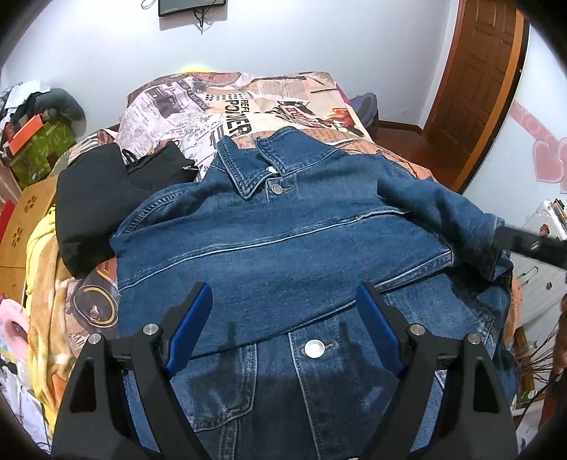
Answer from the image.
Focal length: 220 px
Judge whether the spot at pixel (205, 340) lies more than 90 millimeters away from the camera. yes
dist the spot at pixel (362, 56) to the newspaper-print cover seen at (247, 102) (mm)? approx. 1278 millimeters
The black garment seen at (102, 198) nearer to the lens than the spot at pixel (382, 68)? yes
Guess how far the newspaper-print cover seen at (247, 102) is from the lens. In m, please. approx. 0.557 meters
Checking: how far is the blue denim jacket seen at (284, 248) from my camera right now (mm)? approx. 217 millimeters
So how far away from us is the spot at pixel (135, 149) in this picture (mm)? approx. 411 millimeters
